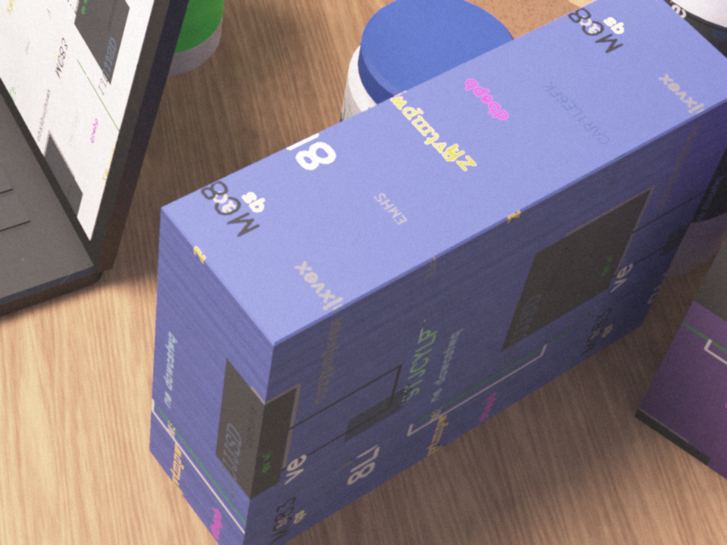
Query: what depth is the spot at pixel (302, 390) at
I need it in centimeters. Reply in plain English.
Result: In this image, the depth of the spot at pixel (302, 390) is roughly 53 centimetres.
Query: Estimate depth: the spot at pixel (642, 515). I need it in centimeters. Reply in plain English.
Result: Measured from the camera, the spot at pixel (642, 515) is 65 centimetres away.
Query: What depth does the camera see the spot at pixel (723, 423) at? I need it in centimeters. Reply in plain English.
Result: The spot at pixel (723, 423) is at a depth of 64 centimetres.
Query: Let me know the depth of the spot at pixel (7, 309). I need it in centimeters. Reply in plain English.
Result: Seen from the camera, the spot at pixel (7, 309) lies at a depth of 66 centimetres.
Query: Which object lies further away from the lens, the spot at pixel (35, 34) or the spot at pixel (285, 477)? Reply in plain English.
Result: Ranking the spot at pixel (35, 34) and the spot at pixel (285, 477) by depth, the farther comes out as the spot at pixel (35, 34).
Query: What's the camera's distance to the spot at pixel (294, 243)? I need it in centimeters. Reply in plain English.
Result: The camera is separated from the spot at pixel (294, 243) by 51 centimetres.
